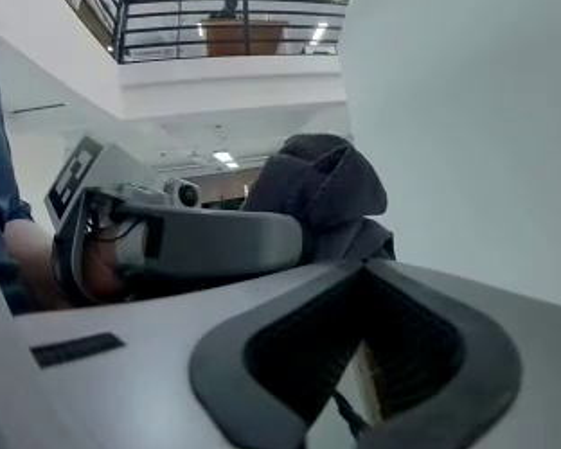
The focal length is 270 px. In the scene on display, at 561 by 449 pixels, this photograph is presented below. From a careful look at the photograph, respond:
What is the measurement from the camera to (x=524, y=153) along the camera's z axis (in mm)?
245

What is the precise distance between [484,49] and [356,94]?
0.449m

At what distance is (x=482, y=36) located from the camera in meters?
0.235

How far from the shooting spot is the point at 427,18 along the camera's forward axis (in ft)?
1.057

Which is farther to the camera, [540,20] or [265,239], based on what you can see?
[540,20]

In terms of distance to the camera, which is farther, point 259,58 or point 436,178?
point 259,58

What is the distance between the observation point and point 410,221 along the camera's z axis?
581 mm

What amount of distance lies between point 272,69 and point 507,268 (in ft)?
9.202

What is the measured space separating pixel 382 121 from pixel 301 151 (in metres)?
0.525

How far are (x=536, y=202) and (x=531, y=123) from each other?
0.107 metres

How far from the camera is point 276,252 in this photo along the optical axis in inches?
4.93

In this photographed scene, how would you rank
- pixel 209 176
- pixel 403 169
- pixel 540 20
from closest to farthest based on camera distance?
pixel 540 20 < pixel 403 169 < pixel 209 176

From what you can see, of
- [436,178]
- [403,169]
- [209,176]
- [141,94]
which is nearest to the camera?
[436,178]

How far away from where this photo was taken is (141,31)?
9.241ft

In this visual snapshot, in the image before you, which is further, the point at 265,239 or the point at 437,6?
the point at 437,6

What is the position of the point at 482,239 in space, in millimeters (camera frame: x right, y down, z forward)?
(318, 46, 372)

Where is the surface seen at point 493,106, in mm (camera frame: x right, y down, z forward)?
(284, -146, 266)

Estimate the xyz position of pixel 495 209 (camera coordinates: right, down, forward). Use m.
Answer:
(0.310, -0.002, 0.326)

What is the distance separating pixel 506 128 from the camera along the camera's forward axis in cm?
25.9

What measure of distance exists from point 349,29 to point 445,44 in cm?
39.9

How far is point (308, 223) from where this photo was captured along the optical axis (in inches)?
5.21

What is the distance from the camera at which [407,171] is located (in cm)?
53.4

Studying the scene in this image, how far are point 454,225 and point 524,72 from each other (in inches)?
11.80
